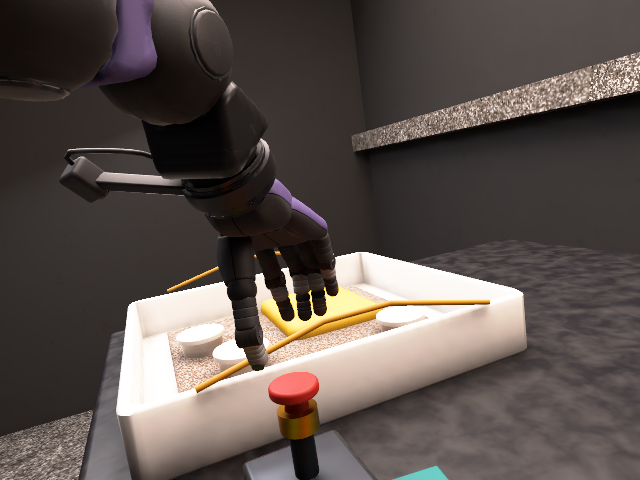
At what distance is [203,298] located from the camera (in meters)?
1.076

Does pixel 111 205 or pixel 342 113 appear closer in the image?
pixel 111 205

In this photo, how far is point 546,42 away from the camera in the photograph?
1.551m

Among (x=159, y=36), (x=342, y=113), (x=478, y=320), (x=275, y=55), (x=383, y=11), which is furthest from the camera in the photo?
(x=342, y=113)

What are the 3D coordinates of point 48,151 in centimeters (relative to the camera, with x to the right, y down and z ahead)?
(-135.0, -44.0, 219.7)

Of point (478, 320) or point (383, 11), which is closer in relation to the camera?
point (478, 320)

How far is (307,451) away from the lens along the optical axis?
449 millimetres

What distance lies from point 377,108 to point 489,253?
1.504 metres

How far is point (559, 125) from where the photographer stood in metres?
1.565

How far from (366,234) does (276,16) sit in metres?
1.421

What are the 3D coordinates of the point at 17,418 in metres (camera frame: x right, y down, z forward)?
(-1.542, 0.910, 2.251)

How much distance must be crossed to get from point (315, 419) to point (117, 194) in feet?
7.237

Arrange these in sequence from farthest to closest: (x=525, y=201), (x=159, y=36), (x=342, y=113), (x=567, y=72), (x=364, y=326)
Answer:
(x=342, y=113), (x=525, y=201), (x=567, y=72), (x=364, y=326), (x=159, y=36)

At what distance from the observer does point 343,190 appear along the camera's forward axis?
9.244 feet

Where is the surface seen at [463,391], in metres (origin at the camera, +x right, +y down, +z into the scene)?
(0.205, 0.216, 0.631)

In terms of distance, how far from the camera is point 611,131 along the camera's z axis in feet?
4.596

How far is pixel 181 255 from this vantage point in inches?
97.66

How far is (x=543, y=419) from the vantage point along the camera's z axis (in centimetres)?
54.2

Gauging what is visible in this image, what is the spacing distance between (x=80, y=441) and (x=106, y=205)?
1153 millimetres

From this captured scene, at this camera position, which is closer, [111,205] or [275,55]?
[111,205]

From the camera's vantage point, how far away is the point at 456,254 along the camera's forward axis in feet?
4.855

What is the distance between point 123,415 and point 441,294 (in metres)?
0.632

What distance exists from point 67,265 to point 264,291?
1.625 metres
